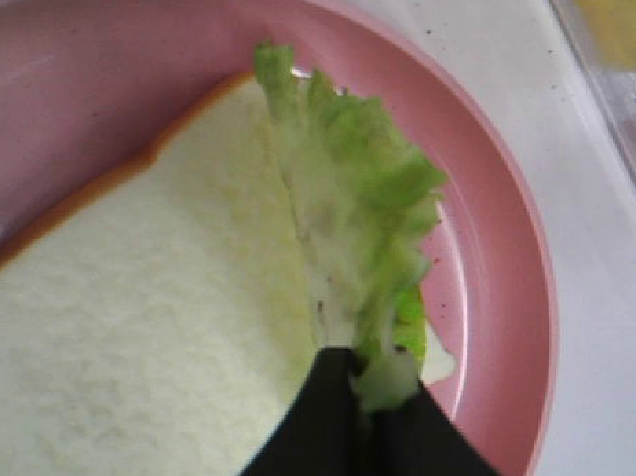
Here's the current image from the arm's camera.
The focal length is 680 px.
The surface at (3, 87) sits 6.7 inches from the camera.
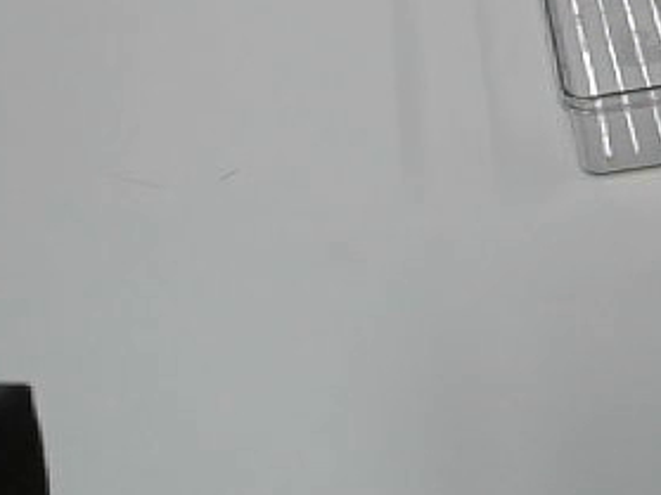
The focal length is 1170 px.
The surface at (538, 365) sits 15.7 inches from the camera.
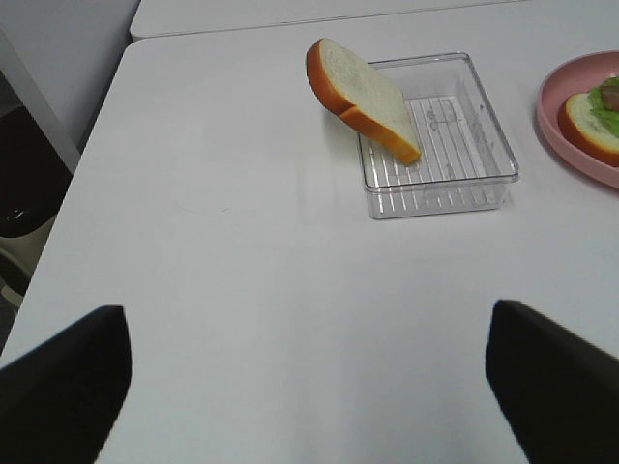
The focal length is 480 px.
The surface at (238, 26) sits 27.3 inches from the camera.
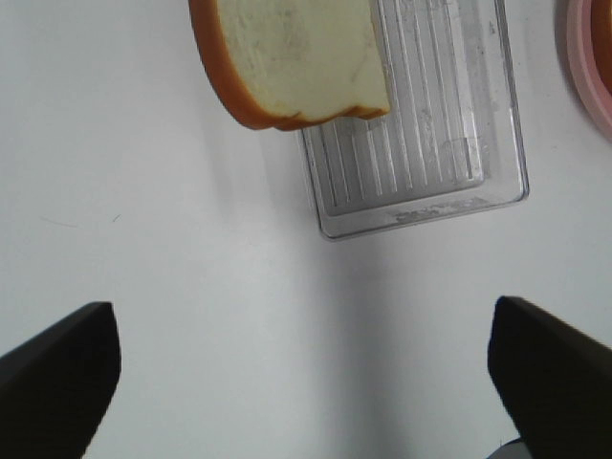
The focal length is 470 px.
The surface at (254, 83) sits 9.0 inches from the camera.
